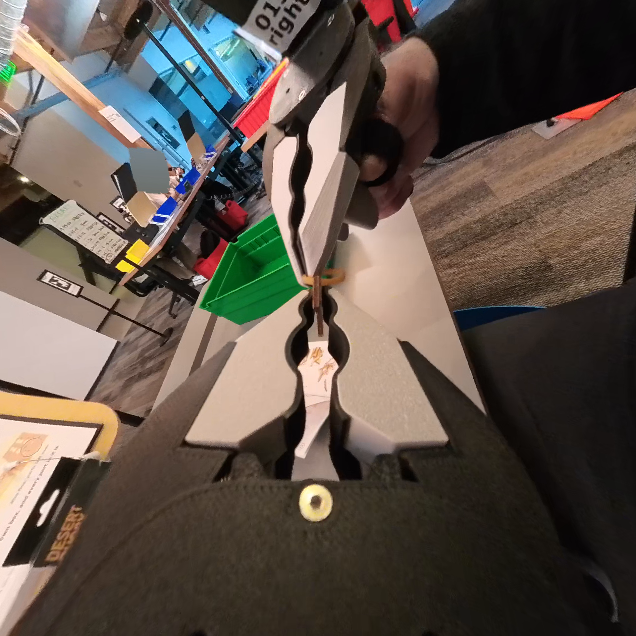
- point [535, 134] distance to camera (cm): 126.9
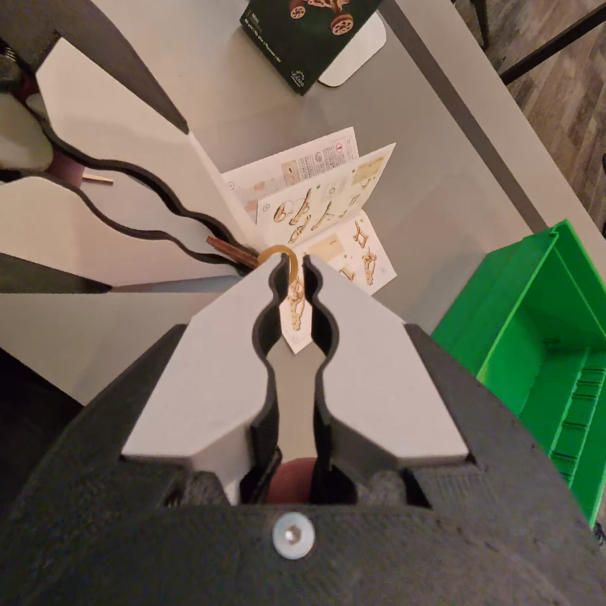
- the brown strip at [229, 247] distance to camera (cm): 13.1
